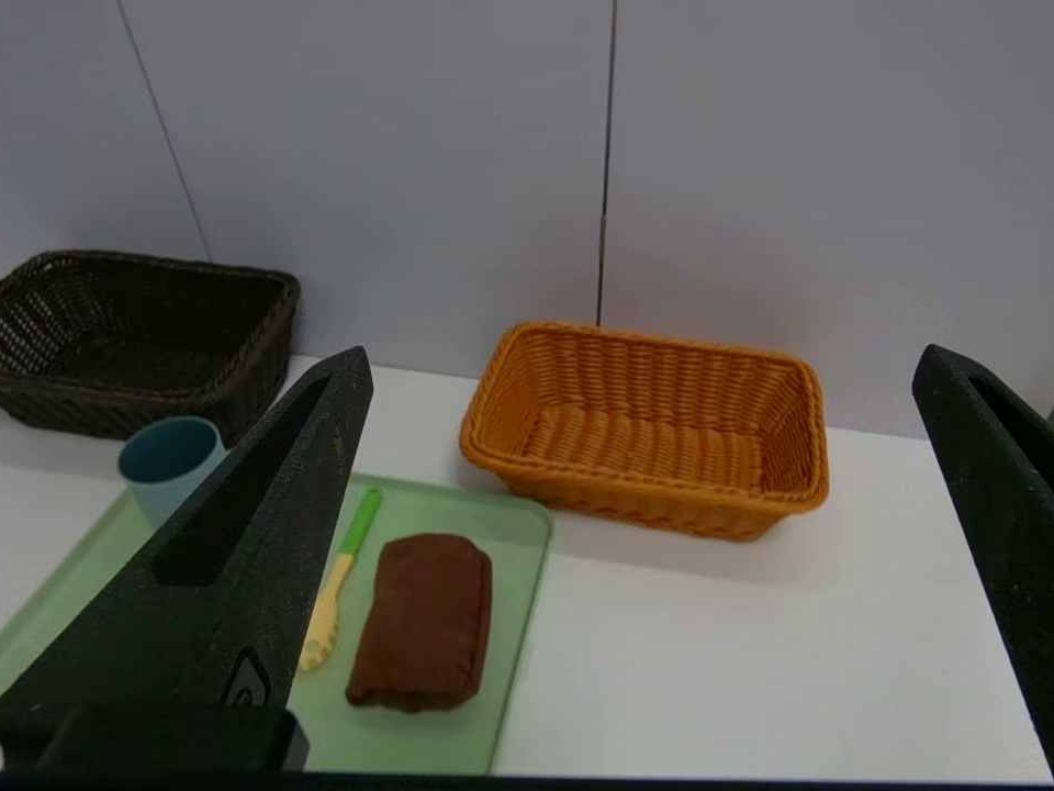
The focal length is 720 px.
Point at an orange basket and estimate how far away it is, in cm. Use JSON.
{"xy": [646, 426], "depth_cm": 69.6}
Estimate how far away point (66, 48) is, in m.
0.595
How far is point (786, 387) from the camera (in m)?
0.661
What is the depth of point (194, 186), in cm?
66.6
